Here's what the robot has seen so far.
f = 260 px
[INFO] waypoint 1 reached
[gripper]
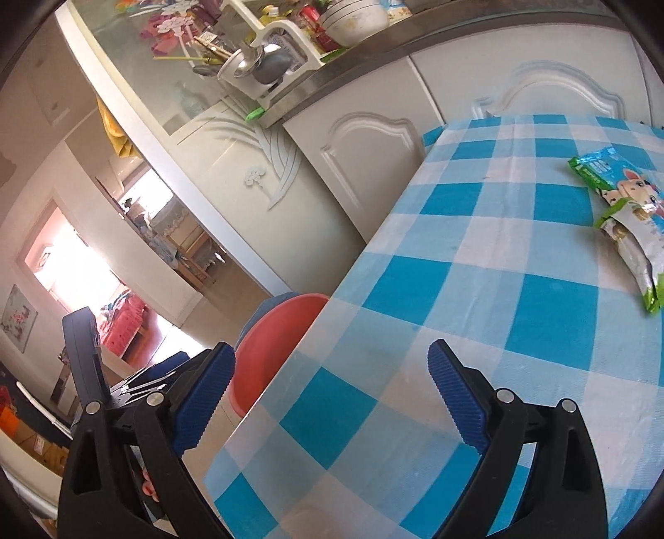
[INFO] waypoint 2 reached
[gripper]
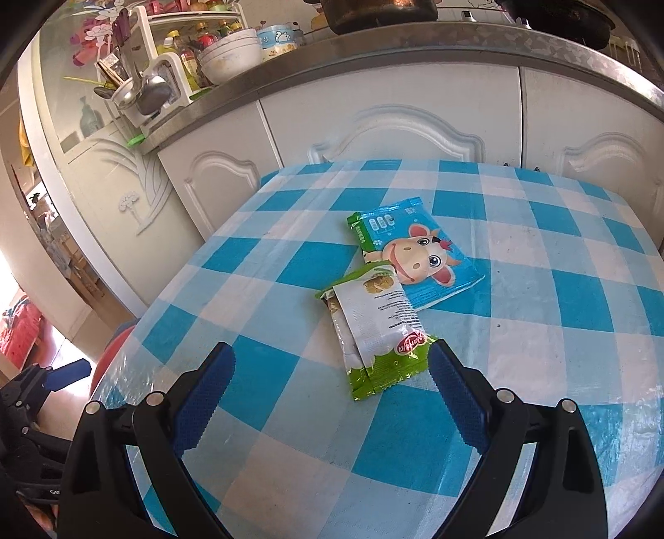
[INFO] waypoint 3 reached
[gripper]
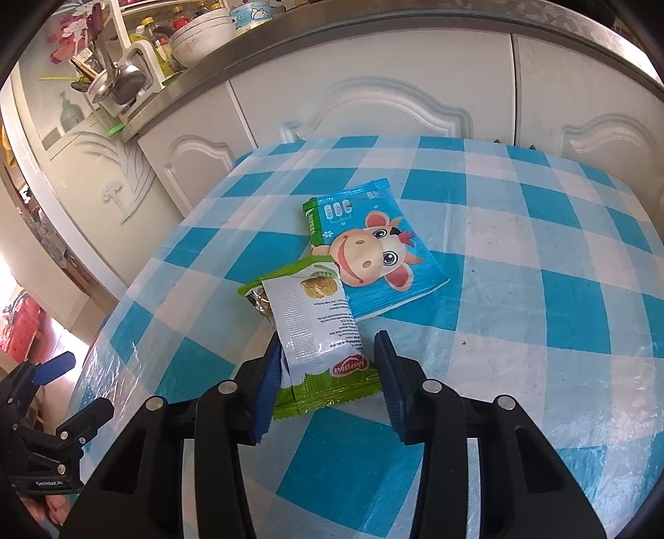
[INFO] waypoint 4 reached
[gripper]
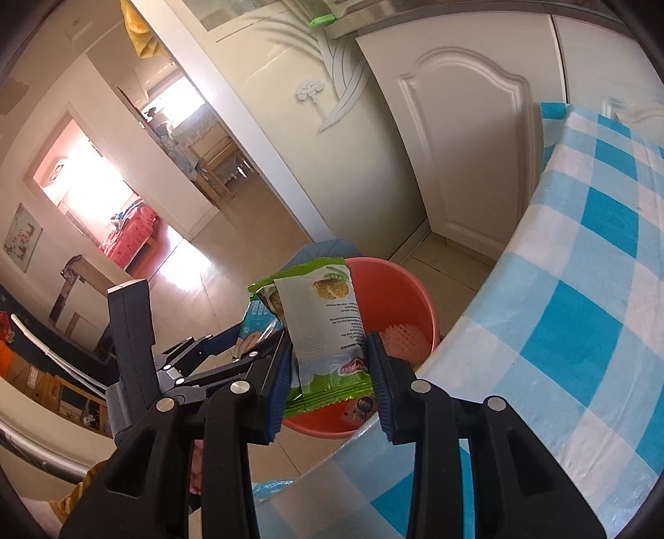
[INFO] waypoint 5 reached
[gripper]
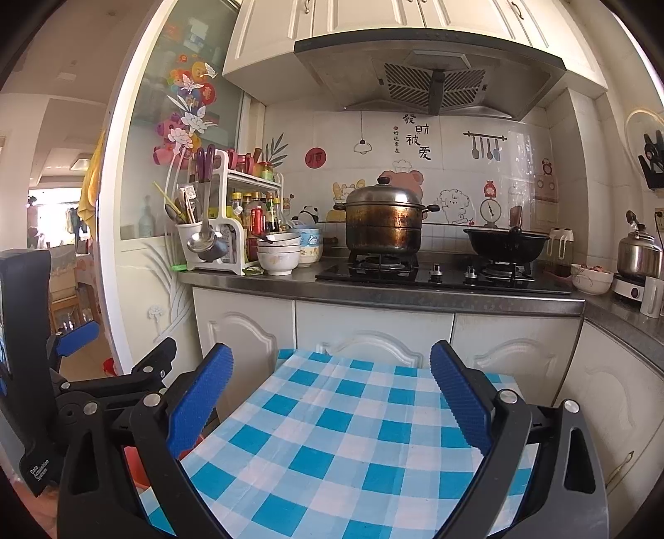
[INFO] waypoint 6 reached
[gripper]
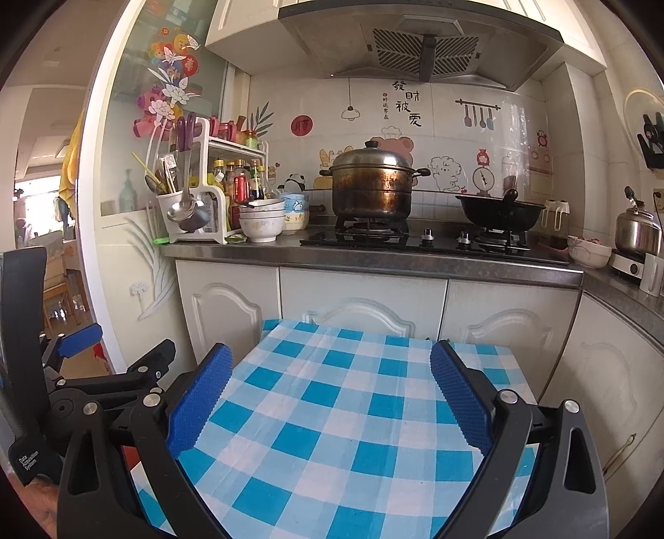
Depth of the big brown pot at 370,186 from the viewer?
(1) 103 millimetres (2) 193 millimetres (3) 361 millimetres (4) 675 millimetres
(4)
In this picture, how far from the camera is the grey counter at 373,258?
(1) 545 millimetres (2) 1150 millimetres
(1)
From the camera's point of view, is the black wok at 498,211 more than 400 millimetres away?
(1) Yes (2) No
(1)
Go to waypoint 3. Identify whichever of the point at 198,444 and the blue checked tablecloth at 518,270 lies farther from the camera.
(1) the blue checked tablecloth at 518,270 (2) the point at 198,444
(1)
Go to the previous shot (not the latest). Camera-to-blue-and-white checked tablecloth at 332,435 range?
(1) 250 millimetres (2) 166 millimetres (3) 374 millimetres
(3)
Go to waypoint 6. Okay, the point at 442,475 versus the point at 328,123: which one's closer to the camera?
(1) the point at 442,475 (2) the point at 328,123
(1)
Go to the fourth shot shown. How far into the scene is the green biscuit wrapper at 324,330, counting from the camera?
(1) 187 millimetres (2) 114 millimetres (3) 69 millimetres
(2)
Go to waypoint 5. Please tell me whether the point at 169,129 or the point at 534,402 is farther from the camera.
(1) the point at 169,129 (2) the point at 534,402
(1)
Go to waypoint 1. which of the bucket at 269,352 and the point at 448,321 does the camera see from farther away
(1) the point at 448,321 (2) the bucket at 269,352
(2)
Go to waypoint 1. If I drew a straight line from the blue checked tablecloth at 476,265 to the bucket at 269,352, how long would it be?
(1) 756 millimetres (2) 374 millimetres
(2)
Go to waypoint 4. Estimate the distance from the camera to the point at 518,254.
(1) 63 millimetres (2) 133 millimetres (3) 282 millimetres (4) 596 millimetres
(2)
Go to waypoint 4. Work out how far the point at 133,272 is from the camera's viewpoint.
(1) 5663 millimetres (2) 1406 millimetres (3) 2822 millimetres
(3)
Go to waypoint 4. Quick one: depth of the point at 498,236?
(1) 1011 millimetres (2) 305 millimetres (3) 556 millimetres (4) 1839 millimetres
(3)
